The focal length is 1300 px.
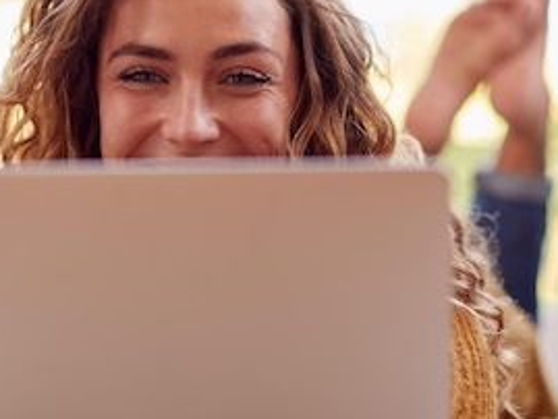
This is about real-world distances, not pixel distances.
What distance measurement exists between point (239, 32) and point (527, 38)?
2.15ft

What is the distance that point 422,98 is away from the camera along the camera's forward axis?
5.57 feet

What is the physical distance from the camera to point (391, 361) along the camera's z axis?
0.64m

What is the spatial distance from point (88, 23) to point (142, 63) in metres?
0.10

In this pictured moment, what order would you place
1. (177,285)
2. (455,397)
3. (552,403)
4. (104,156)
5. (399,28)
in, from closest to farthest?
(177,285)
(455,397)
(104,156)
(552,403)
(399,28)

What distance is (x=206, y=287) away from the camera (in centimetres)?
63

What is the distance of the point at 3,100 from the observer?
122 cm

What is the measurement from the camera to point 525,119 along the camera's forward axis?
5.44 ft

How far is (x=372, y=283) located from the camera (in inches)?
25.0

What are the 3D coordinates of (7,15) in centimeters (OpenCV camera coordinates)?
(-52, -37, 251)

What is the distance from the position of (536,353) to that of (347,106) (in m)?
0.46

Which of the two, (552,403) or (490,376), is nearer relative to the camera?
(490,376)

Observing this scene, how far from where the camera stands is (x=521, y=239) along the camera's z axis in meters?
1.65

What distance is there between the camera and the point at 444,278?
2.10 feet

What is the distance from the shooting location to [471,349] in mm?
935

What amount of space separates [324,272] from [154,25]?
0.52 metres

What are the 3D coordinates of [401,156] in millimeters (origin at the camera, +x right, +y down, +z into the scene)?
(120, -52, 1289)

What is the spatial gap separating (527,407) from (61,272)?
0.97 metres

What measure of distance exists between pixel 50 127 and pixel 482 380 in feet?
1.67

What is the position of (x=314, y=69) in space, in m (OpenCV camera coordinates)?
(0.03, -0.13, 1.19)

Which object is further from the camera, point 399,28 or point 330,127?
point 399,28

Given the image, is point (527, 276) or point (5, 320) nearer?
point (5, 320)

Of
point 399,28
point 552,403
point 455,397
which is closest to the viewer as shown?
point 455,397
